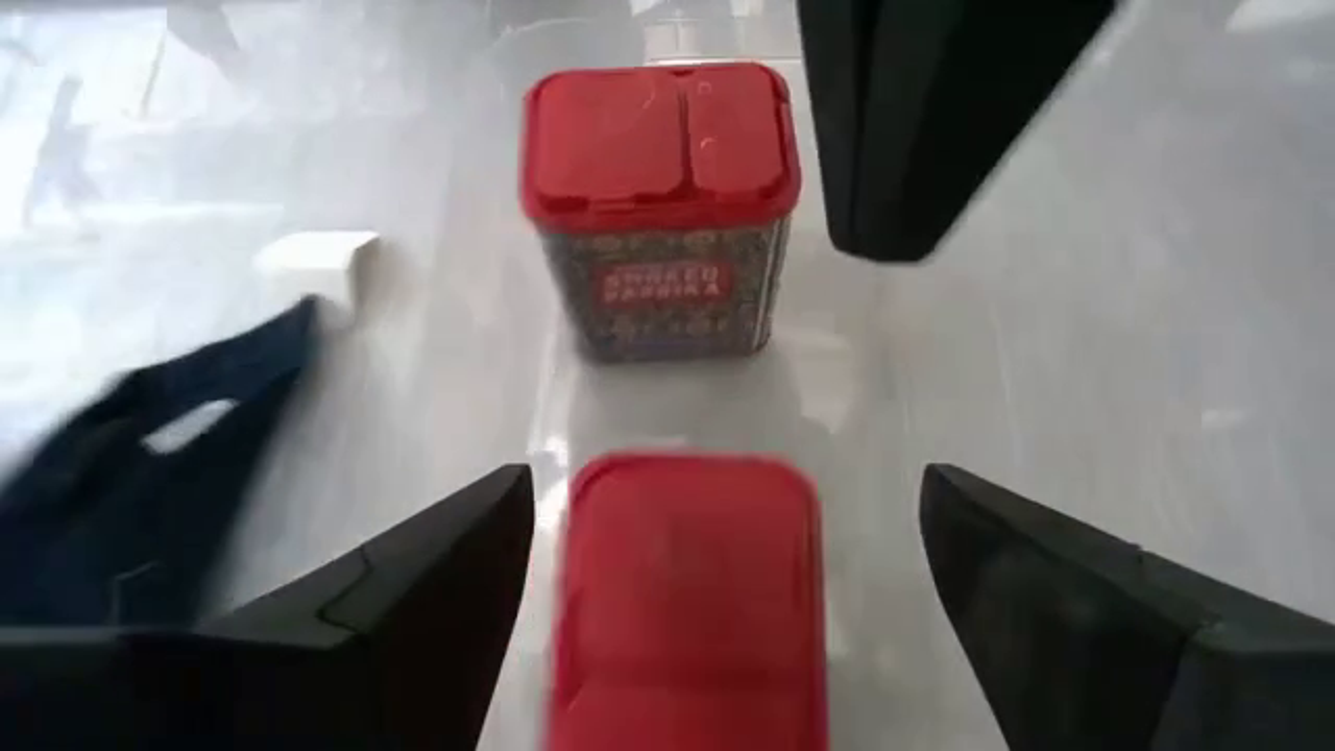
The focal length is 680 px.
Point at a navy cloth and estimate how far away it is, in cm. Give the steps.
Location: (117, 510)
Edges: (67, 422), (239, 501)
Apparent size = √((239 − 67)² + (501 − 422)²) = 189 px
Physical size ≈ 5.7 cm
Depth = focal length × physical size ÷ apparent size = 680 × 5.7 ÷ 189 = 20.5 cm
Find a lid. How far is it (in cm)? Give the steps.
Location: (660, 147)
Edges: (524, 154), (793, 142)
Apparent size = √((793 − 524)² + (154 − 142)²) = 269 px
Physical size ≈ 6.2 cm
Depth = focal length × physical size ÷ apparent size = 680 × 6.2 ÷ 269 = 15.7 cm
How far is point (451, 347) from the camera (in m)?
0.231
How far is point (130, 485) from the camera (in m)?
0.190
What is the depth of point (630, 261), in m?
0.166
